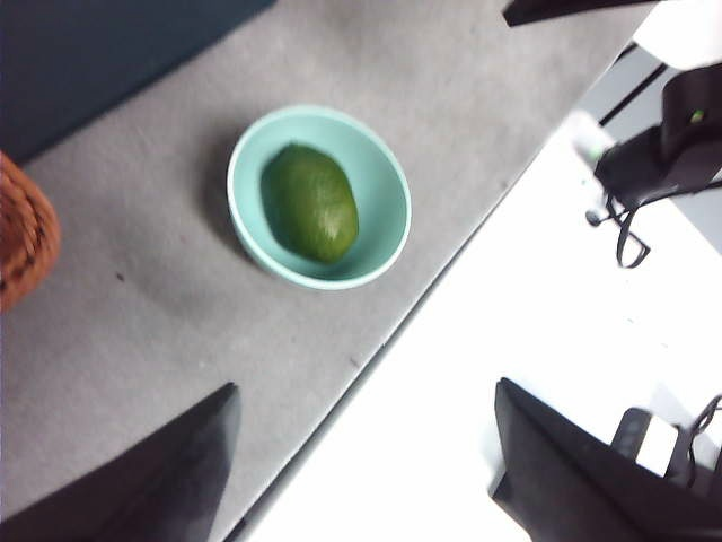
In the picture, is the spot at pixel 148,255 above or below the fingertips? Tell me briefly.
The spot at pixel 148,255 appears above the fingertips in the picture.
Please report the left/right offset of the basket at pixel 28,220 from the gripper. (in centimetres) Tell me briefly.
From here, 16.0 centimeters to the left.
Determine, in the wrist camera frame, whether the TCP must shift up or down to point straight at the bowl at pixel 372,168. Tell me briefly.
Should be up.
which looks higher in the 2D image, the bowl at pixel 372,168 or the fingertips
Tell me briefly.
In the 2D image, the bowl at pixel 372,168 appears higher than the fingertips.
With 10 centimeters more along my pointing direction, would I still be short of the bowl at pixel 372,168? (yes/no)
yes
